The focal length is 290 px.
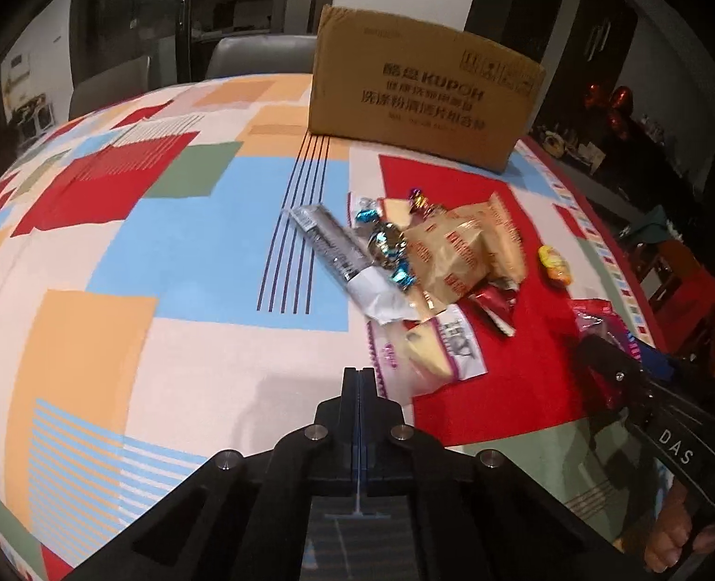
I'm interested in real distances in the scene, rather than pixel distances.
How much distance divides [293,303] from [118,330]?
4.26 inches

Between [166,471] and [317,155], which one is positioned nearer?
[166,471]

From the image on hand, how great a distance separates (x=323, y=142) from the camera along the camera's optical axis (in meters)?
0.275

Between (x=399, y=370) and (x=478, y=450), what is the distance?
59 millimetres

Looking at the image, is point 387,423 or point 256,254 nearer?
point 387,423

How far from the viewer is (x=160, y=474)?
86 mm

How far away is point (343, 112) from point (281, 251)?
185 mm

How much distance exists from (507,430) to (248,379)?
0.135m

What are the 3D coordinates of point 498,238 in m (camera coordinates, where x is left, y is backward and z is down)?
(-0.082, -0.152, -0.031)

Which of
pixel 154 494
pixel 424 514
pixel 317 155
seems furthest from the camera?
pixel 317 155

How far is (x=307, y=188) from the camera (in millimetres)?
218

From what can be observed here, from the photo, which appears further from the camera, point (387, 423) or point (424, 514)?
point (387, 423)

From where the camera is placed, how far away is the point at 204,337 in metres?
0.132

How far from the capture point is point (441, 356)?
0.135 m

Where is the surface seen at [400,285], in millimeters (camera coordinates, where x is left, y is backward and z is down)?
(-24, -157, -3)

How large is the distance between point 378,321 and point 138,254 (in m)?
0.168

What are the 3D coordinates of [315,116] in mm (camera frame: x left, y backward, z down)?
(45, -262, -184)

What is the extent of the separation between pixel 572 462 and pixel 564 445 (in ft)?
0.044

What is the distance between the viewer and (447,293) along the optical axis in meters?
0.153

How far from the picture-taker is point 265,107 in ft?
1.113

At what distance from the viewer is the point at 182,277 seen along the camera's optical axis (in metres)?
0.151

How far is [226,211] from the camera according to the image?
0.624 ft

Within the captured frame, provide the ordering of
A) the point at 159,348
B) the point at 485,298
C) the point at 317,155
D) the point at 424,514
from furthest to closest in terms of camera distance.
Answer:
1. the point at 317,155
2. the point at 485,298
3. the point at 159,348
4. the point at 424,514
